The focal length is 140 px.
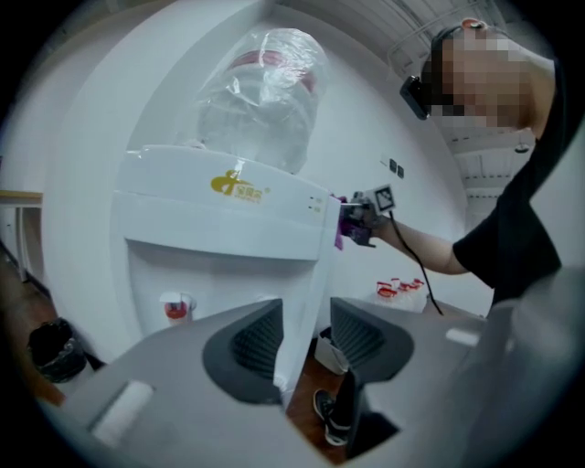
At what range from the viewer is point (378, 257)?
848 mm

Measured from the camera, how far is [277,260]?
0.632 feet

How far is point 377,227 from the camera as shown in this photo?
1.113 feet

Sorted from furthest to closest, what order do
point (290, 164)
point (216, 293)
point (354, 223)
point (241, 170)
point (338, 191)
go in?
point (338, 191)
point (354, 223)
point (290, 164)
point (216, 293)
point (241, 170)

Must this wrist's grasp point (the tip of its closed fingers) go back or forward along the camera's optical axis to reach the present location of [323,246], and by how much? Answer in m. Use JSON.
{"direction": "forward", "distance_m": 0.081}

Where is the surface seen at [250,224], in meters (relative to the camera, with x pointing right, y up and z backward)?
(-0.051, 0.007, -0.142)

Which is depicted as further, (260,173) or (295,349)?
(295,349)

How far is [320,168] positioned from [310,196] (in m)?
0.544

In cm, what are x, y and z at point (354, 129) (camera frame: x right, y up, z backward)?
(33.9, 62.8, -70.6)

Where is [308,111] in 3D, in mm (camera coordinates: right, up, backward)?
(18, 229, -217)

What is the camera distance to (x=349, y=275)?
756 millimetres

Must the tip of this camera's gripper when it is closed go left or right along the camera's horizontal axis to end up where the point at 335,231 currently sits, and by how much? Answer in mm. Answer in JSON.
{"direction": "right", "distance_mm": 45}

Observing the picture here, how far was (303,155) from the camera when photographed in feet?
0.897

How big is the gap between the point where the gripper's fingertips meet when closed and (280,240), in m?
0.071

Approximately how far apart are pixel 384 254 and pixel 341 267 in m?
0.396

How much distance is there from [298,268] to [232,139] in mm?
218

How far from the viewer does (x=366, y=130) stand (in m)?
0.747

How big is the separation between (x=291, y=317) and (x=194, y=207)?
213 millimetres

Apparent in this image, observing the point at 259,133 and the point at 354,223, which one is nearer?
the point at 259,133

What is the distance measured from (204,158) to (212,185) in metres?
0.030

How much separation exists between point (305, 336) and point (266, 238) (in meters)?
0.195

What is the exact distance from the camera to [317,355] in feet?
2.089

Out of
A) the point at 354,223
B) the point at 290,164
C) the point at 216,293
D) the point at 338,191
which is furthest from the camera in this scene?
the point at 338,191

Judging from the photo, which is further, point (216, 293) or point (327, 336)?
point (327, 336)

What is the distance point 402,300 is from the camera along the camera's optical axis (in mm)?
716

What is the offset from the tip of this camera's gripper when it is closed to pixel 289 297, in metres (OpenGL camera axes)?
(-0.024, -0.054, -0.098)

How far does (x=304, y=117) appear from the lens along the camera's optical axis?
21.4 cm
